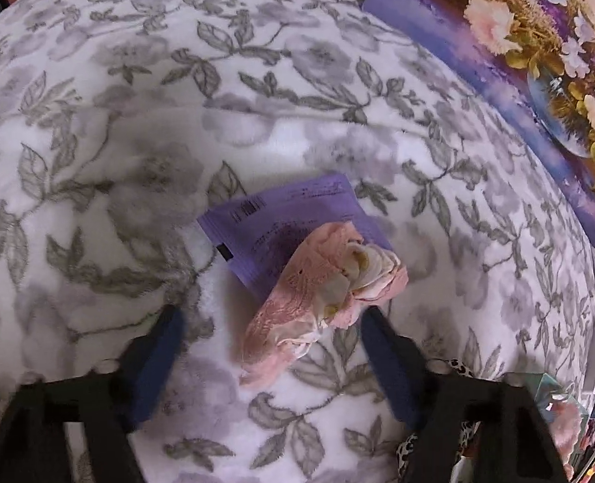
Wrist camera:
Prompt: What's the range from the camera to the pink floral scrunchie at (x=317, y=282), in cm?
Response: about 11.6 cm

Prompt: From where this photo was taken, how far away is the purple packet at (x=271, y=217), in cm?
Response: about 13.9 cm

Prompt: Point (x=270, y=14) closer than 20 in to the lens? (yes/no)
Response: yes

